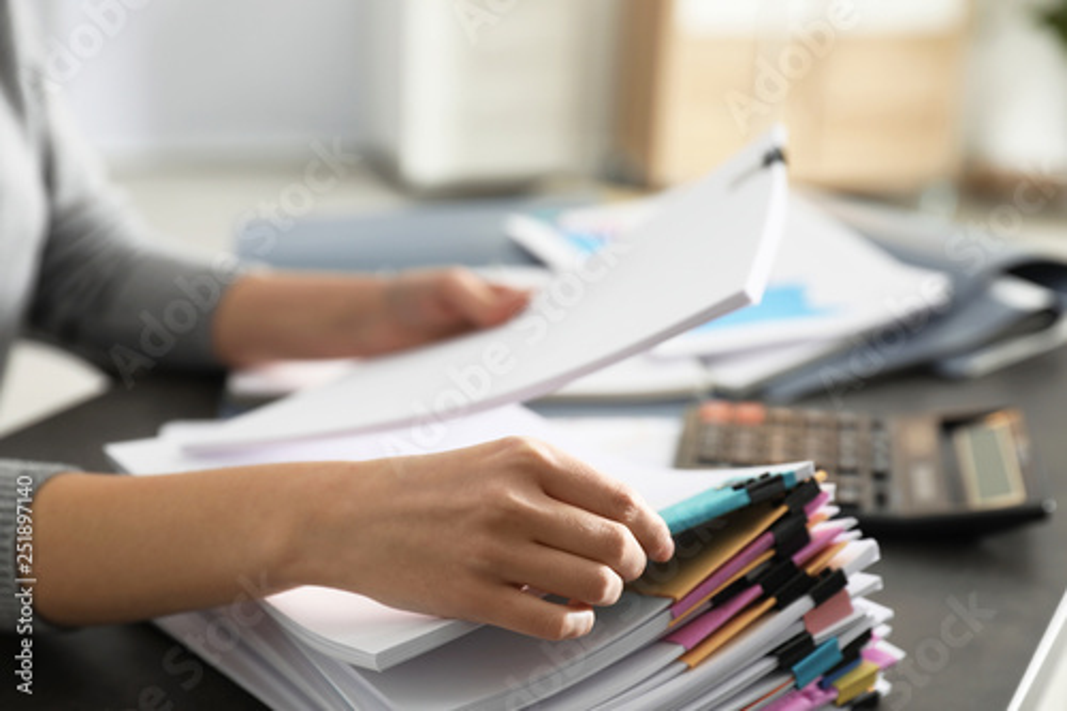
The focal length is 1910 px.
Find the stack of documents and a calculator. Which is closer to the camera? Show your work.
Stack of documents: pixel (677, 615), depth ≈ 70.1 cm
Calculator: pixel (888, 460), depth ≈ 91.7 cm
Comparison: 70.1 < 91.7
Closer: stack of documents
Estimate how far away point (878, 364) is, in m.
1.08
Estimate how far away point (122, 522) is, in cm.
73.6
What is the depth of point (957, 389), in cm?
106.4
